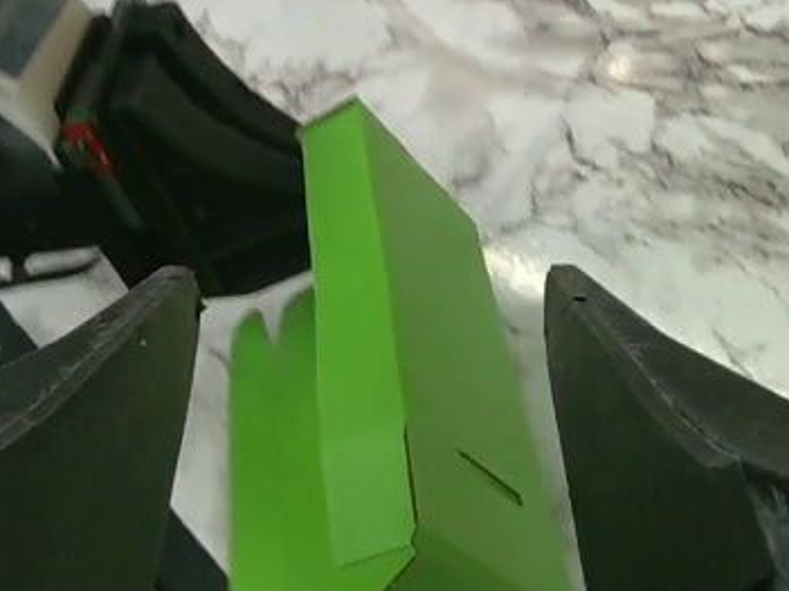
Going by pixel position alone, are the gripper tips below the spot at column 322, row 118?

Yes.

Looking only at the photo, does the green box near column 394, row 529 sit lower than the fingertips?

Yes.

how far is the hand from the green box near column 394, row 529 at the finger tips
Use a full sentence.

The green box sits 7 cm from the gripper's fingertips.

